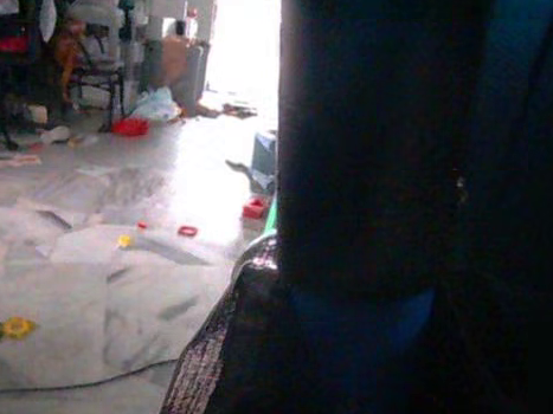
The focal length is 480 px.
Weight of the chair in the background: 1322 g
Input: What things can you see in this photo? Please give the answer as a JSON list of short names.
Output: ["large dark object", "light marble-look floor", "bright doorway", "chair", "red items on the floor", "yellow flower-shaped item", "pale plastic bag", "dark cable", "grey bin-like container"]
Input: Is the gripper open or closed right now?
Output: I can't tell whether the gripper is open or closed, because no jaws can be clearly made out in the photo.
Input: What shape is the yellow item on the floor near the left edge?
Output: Roughly flower-shaped
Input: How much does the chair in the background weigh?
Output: The chair in the background weighs 1322 g.
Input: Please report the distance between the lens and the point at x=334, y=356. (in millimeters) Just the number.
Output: 69
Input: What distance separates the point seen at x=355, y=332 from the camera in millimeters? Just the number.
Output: 67
